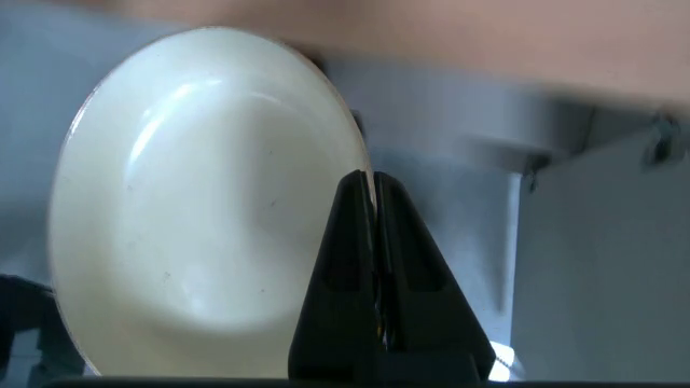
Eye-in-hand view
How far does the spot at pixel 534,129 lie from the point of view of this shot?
0.588 metres
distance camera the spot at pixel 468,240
0.945 metres
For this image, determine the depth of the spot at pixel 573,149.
0.576 metres
